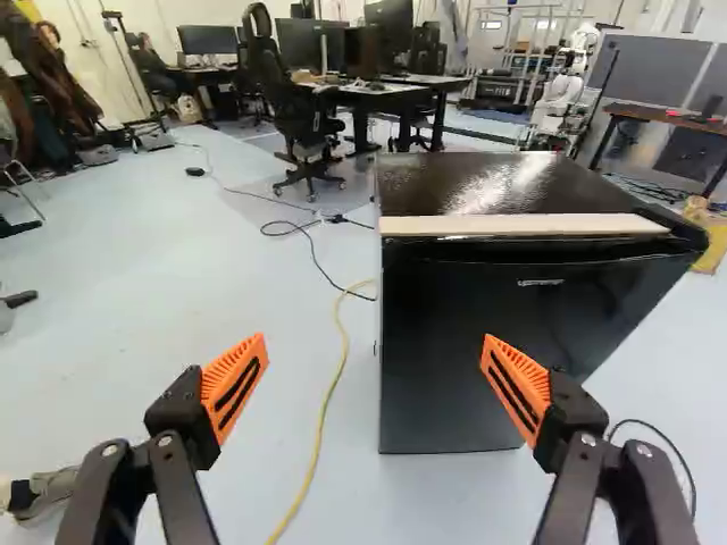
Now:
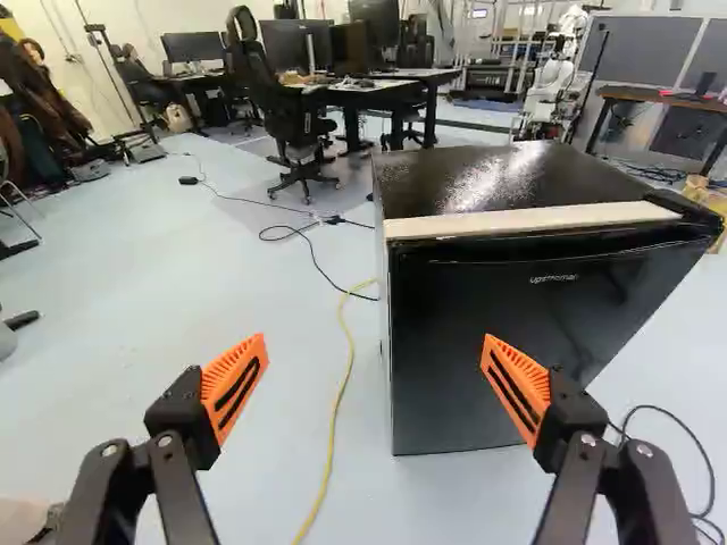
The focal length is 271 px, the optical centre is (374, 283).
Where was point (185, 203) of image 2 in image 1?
[190, 194]
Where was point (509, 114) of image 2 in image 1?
[516, 125]
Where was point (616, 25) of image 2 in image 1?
[626, 44]
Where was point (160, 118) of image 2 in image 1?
[171, 108]
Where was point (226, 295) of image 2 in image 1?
[225, 286]
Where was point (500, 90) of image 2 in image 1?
[509, 101]
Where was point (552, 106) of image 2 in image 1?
[560, 120]
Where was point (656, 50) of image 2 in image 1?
[665, 71]
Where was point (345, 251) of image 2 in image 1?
[346, 250]
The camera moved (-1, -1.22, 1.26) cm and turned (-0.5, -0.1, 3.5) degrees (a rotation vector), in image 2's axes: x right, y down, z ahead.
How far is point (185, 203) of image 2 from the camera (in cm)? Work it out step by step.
Match in image 1: (190, 194)
Lens distortion: small
With the camera's turn undone = (190, 194) rotated by (0.5, 0.1, -3.5) degrees = (185, 203)
Disparity in x = 185 - 185 = 0 px, too small to triangulate
Depth ≈ 244.5 cm
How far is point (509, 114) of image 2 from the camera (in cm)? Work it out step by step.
Match in image 1: (516, 125)
Lens distortion: small
With the camera's turn undone = (516, 125) rotated by (0.5, 0.1, -3.5) degrees = (507, 113)
Disparity in x = 507 - 509 = -2 px, too small to triangulate
Depth ≈ 492.5 cm
